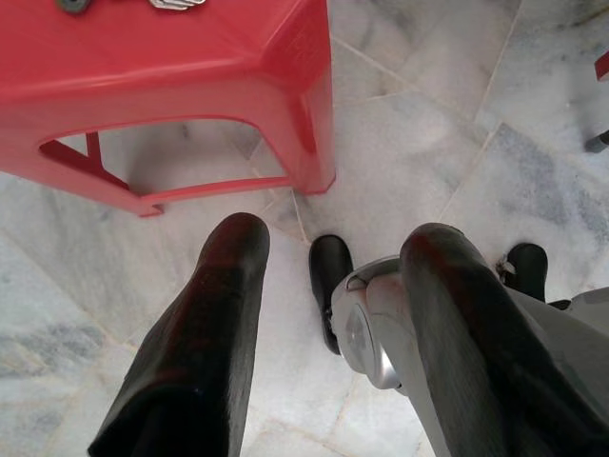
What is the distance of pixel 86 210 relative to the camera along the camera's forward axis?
0.645m

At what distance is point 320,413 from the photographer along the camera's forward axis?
65.8 centimetres

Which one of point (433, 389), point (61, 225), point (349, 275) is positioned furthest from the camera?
point (61, 225)

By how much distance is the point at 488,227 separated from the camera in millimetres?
661

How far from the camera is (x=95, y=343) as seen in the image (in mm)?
652

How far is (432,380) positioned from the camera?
0.088 metres

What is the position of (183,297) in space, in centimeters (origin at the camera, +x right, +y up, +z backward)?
(-2.1, -1.2, -6.7)

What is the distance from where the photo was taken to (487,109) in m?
0.658

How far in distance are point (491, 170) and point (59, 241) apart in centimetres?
73.9

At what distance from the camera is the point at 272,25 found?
20.4 cm

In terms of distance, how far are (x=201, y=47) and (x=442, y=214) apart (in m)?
0.544

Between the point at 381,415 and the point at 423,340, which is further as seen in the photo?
the point at 381,415

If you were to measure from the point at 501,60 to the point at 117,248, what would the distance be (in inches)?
28.51

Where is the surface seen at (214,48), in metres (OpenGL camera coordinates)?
(-0.049, 0.095, -0.203)

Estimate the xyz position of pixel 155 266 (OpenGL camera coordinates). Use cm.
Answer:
(-25.4, -6.2, -65.0)

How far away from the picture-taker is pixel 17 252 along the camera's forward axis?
2.122 ft

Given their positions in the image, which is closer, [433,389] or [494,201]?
[433,389]

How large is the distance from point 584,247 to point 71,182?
77.1 centimetres

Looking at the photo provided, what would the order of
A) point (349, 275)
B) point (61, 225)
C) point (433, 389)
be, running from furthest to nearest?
1. point (61, 225)
2. point (349, 275)
3. point (433, 389)

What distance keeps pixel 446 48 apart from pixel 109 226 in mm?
642

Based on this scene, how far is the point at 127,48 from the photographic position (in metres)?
0.201

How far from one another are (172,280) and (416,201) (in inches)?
16.98
